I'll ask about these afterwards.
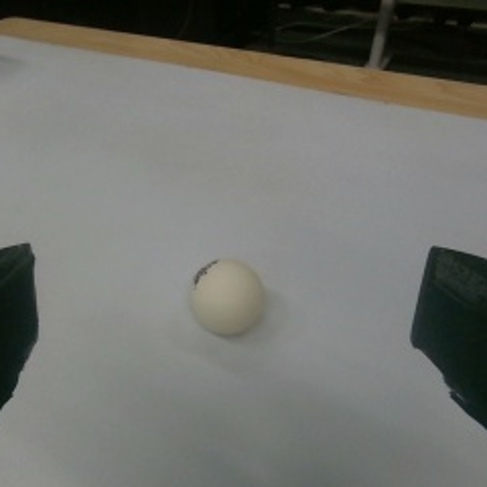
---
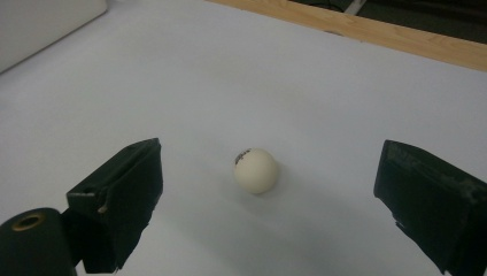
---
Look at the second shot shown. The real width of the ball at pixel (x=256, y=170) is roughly 39 mm.
